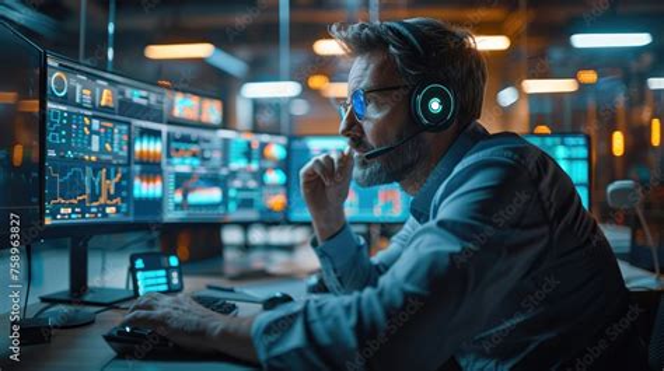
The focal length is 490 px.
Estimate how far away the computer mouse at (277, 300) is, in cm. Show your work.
Endpoints: (262, 306), (290, 295)
Actual size ≈ 7.9 cm
Apparent size = √((290 − 262)² + (306 − 295)²) = 30 px
Distance = focal length × actual size ÷ apparent size = 490 × 7.9 ÷ 30 = 129.0 cm
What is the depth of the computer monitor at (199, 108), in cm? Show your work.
Endpoints: (169, 104), (223, 112)
Actual size ≈ 19.6 cm
Apparent size = √((223 − 169)² + (112 − 104)²) = 55 px
Distance = focal length × actual size ÷ apparent size = 490 × 19.6 ÷ 55 = 174.6 cm
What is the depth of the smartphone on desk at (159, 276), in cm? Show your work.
Endpoints: (130, 273), (182, 273)
Actual size ≈ 15.3 cm
Apparent size = 182 − 130 = 52 px
Distance = focal length × actual size ÷ apparent size = 490 × 15.3 ÷ 52 = 144.2 cm
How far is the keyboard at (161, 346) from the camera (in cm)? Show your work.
Endpoints: (115, 352), (238, 307)
Actual size ≈ 23.9 cm
Apparent size = √((238 − 115)² + (352 − 307)²) = 131 px
Distance = focal length × actual size ÷ apparent size = 490 × 23.9 ÷ 131 = 89.4 cm
